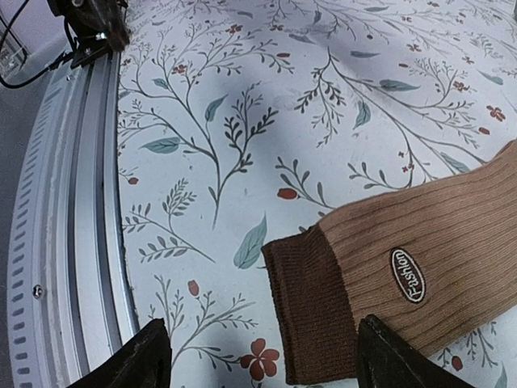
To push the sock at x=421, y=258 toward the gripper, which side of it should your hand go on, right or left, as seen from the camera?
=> right
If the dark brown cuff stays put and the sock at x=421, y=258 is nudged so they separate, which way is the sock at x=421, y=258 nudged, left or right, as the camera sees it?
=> right
